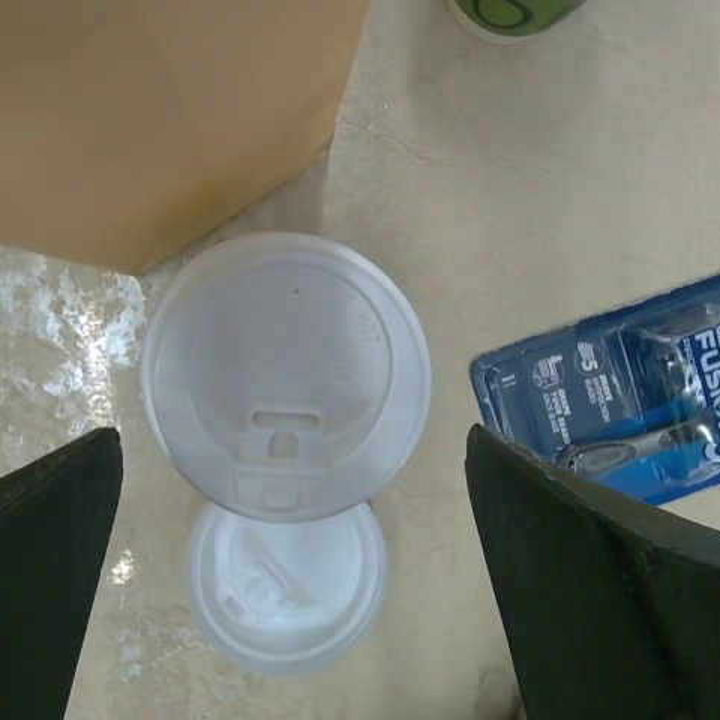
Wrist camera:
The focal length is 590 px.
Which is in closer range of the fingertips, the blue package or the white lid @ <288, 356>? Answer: The white lid.
